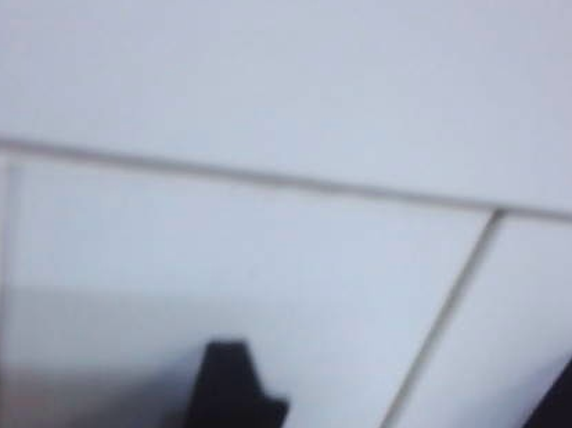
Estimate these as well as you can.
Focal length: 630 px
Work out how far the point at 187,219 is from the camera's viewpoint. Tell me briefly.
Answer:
Roughly 81 millimetres from the viewpoint.
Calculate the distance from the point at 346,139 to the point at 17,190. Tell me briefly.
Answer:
roughly 40 millimetres
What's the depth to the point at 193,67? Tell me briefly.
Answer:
Somewhere near 71 millimetres.
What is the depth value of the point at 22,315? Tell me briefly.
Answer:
Around 83 millimetres.
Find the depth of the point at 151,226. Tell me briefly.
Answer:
Looks like 80 millimetres.
